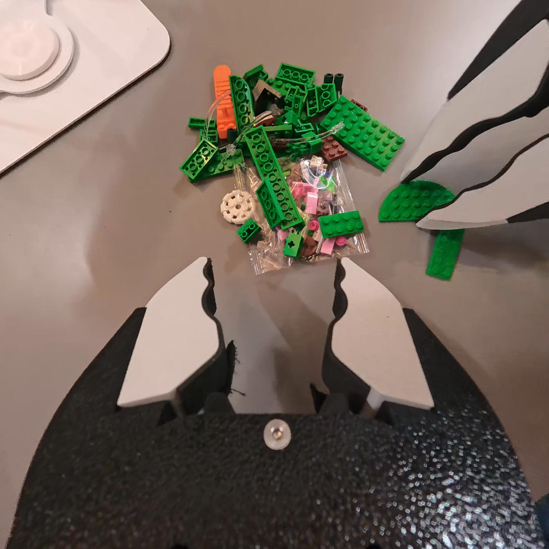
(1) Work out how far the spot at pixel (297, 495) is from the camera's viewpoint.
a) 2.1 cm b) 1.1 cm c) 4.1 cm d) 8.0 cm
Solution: c
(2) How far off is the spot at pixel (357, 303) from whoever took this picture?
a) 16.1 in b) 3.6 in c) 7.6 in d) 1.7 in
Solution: b
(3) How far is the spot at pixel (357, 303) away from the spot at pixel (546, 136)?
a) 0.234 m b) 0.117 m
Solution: b
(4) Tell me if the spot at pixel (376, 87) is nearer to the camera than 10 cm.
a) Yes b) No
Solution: b
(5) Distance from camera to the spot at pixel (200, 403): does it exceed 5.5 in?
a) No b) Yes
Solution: a
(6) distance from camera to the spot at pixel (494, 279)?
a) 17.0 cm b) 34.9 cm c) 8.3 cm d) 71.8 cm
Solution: a
